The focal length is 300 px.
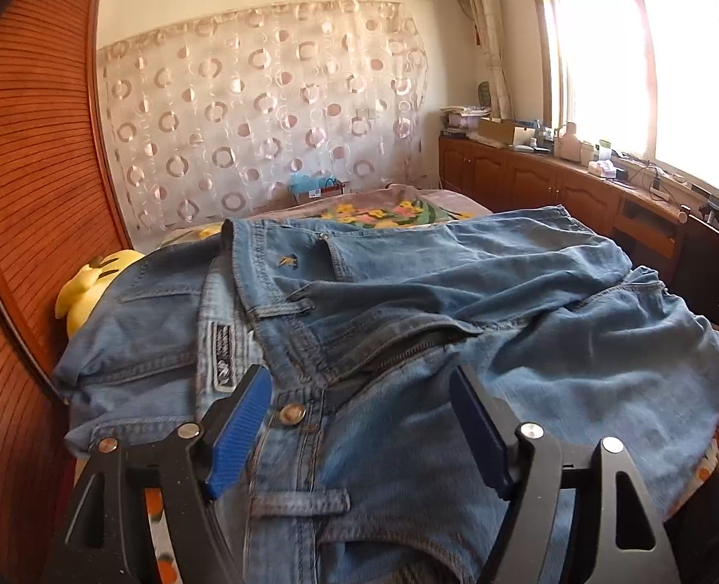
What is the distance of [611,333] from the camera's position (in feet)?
0.66

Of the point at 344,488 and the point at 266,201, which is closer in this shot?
the point at 344,488

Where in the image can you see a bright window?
[653, 77]

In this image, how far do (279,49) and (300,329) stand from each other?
1.94m

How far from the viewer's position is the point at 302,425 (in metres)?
0.18

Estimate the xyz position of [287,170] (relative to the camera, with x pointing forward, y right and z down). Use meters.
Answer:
(1.839, -0.470, -0.794)

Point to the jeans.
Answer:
(466, 319)

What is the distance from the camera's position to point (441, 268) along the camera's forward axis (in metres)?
0.31

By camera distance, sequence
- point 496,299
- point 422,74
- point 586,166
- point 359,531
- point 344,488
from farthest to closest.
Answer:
point 422,74
point 586,166
point 496,299
point 344,488
point 359,531

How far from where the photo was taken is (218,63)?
1285mm

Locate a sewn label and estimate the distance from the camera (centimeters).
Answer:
[223,358], 19.2 centimeters

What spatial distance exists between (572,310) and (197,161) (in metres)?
1.98

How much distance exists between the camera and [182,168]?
1.56 m

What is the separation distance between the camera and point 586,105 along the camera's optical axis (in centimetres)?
115.6

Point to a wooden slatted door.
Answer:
(27,200)

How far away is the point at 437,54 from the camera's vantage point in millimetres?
1642

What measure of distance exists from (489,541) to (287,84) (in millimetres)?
2055

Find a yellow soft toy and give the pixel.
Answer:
(89,284)

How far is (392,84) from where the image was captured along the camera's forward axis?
1676 mm

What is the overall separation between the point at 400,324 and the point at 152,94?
203.7 cm

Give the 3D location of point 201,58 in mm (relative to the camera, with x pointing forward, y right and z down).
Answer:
(1224, -942, -1403)

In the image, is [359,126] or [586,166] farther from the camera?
[359,126]
